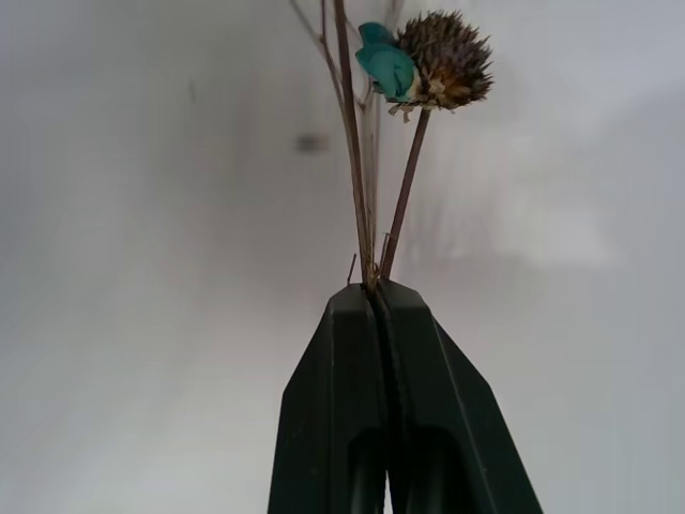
Looking through the camera, the surface at (395, 104) is about 125 mm away.
Looking through the camera, the surface at (480, 95) is about 124 mm away.
Looking through the camera, the surface at (432, 55) is about 117 mm away.
